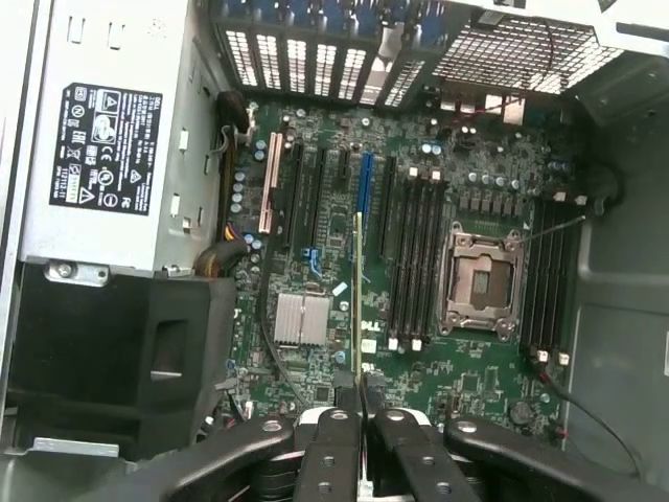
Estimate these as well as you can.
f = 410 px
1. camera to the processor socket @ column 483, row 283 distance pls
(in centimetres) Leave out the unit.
37.3
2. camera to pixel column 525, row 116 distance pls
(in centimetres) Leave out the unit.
37.5
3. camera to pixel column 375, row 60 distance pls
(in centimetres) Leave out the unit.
28.8
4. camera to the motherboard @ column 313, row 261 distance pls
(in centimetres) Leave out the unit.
35.2
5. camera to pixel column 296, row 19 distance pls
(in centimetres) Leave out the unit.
25.6
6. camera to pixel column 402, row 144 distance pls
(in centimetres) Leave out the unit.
37.3
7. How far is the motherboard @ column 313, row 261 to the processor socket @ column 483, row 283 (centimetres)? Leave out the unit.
15.6
